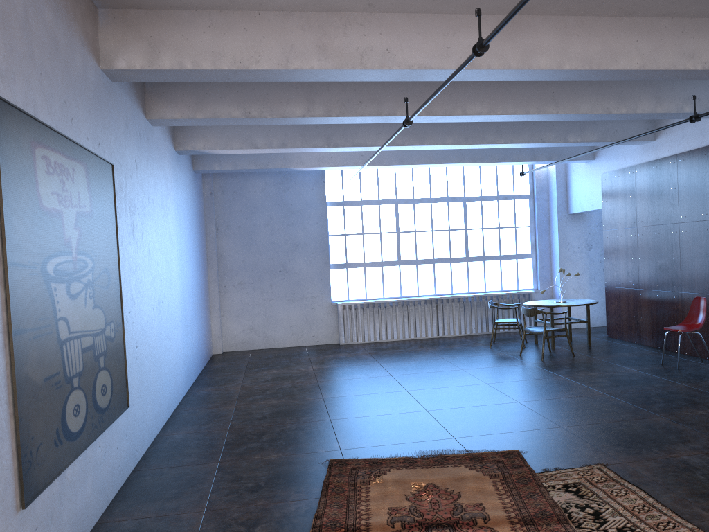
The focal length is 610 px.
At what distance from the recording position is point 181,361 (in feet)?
27.5

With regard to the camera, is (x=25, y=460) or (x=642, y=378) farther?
(x=642, y=378)

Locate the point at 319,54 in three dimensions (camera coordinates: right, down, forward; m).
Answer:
(-0.54, -1.99, 5.44)

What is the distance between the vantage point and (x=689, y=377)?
8031 millimetres

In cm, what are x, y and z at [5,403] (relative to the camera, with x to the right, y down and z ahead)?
(-186, 61, 304)

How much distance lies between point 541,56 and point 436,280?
7918 mm

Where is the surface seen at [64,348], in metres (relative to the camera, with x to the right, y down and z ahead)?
(-2.00, 0.43, 3.87)

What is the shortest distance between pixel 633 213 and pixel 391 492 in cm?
815

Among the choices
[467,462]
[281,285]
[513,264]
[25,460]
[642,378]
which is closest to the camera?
[25,460]

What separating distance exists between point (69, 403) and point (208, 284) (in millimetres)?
8480

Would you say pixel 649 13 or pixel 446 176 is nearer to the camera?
pixel 649 13

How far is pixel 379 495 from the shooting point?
178 inches

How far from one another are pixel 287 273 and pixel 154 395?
6352mm

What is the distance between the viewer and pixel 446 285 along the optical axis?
1343 cm

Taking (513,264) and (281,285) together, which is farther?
(513,264)

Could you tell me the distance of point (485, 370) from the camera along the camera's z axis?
30.2ft

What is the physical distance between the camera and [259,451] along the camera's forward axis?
579 centimetres

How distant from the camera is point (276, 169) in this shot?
1117 cm

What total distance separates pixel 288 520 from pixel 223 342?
8.74 m

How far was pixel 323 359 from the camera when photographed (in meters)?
10.9

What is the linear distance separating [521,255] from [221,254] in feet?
21.3

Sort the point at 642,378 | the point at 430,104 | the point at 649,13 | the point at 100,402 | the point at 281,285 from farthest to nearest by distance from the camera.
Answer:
1. the point at 281,285
2. the point at 642,378
3. the point at 430,104
4. the point at 649,13
5. the point at 100,402

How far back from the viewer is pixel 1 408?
3.00 meters
